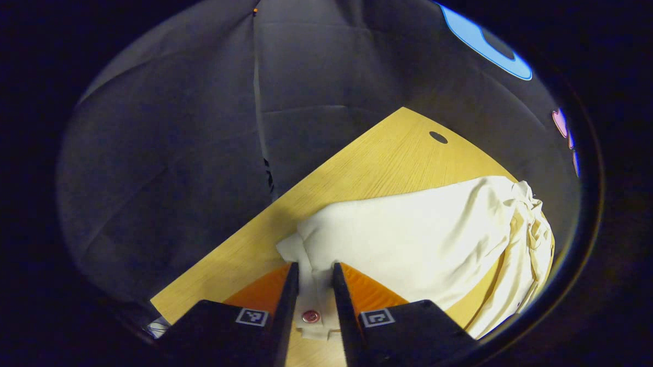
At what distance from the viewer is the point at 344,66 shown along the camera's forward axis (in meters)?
0.424

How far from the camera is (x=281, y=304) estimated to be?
0.241ft

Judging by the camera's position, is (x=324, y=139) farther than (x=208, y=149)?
Yes

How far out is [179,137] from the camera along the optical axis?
0.296 meters

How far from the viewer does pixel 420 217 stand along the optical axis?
192mm

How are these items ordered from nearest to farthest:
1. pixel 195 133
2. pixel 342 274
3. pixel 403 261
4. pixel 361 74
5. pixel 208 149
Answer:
1. pixel 342 274
2. pixel 403 261
3. pixel 195 133
4. pixel 208 149
5. pixel 361 74

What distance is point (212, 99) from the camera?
31.0cm

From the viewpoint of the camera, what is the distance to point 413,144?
33.7 centimetres

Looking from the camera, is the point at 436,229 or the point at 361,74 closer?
the point at 436,229

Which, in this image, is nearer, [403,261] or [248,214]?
[403,261]

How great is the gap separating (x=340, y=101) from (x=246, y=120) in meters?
0.308

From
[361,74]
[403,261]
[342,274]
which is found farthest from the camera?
[361,74]

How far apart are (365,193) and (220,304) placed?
204 mm

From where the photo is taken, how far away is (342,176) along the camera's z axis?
0.242m

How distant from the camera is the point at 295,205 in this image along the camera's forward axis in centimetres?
19.8

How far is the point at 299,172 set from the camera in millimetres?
677

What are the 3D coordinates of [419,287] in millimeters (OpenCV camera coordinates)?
(97, 117, 130)

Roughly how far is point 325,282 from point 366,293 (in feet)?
0.173

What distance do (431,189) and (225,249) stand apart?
11.26 inches

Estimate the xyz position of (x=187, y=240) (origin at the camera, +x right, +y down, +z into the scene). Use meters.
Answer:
(-0.494, 0.225, 0.446)

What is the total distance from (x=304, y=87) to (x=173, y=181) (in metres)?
0.482

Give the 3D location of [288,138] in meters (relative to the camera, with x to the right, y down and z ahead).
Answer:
(-0.129, -0.177, 0.573)

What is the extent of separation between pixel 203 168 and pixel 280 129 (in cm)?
28.0
